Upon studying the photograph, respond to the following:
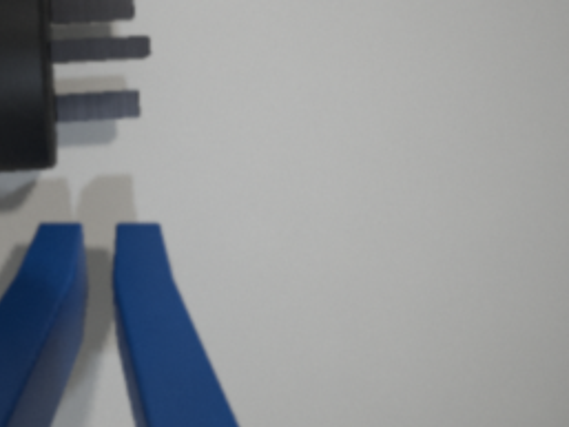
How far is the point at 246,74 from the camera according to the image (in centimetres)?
13.0

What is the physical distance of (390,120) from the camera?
0.497 ft

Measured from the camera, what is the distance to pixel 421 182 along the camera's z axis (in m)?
0.161

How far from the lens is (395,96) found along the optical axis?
0.151 meters

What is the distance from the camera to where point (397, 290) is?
0.167m

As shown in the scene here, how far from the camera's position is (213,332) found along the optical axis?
14.4 centimetres
